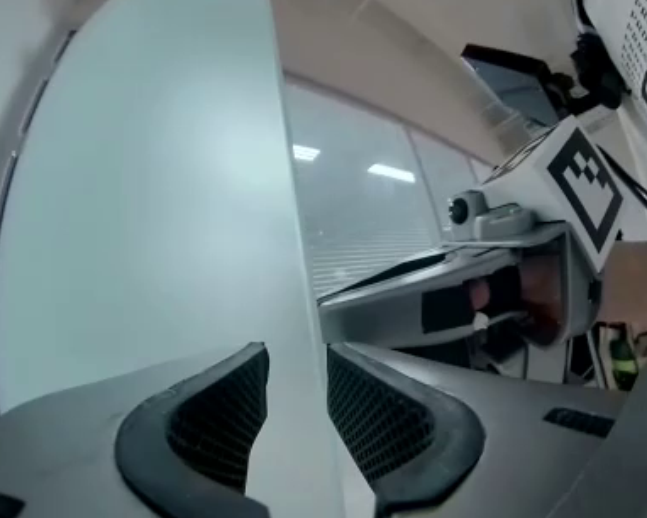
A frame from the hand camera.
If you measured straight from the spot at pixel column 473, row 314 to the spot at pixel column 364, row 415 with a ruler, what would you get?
~2.4 inches.
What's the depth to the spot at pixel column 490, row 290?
~4.3 inches.
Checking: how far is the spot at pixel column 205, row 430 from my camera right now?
~2.7 inches.
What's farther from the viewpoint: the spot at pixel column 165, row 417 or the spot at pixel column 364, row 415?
The spot at pixel column 364, row 415.
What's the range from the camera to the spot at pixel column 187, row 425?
~2.3 inches.
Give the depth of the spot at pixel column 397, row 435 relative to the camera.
~3.0 inches.
